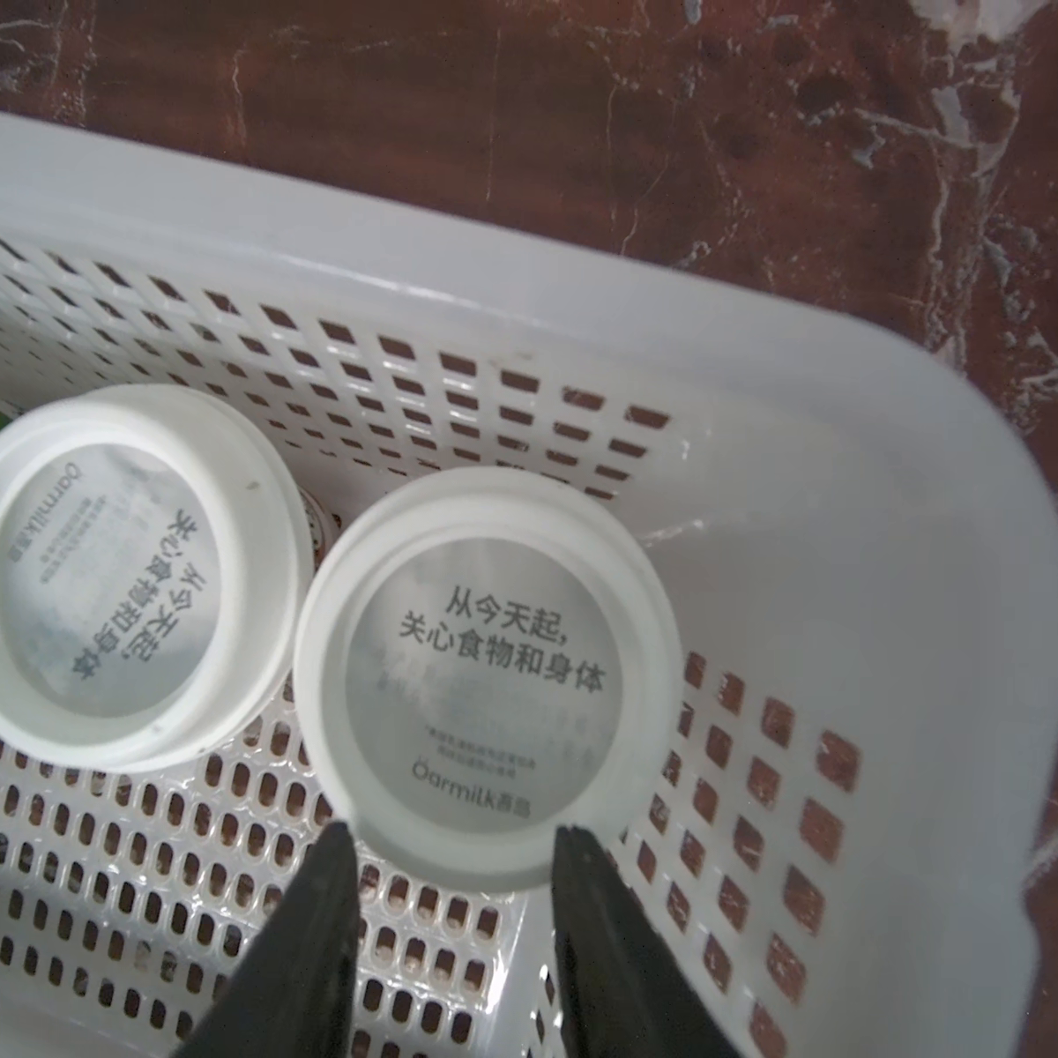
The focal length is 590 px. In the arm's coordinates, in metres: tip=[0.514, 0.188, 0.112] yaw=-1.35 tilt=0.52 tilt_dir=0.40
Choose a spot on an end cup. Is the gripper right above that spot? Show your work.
End cup: pixel (488, 681)
Going straight down, the gripper lands at: (455, 849)
Error right in the image ≈ 0.005 m
Error up in the image ≈ 0.024 m
Image right, in the arm's axes = (cos(yaw), sin(yaw)) = (cos(-1.35), sin(-1.35)) = (0.219, -0.976)
Image up, in the arm's axes = (-sin(yaw), cos(yaw)) = (0.976, 0.219)
Move = error right × image right + error up × image up = 0.005 × (0.219, -0.976) + 0.024 × (0.976, 0.219) = (0.025, 0.000) m
Target = tip + move = (0.514, 0.188) + (0.025, 0.000) = (0.539, 0.188) m
Distance to move = √(0.025² + 0.000²) = 0.025 m
Lined up (within 0.02 m)? 0.025 ≥ 0.02, so no
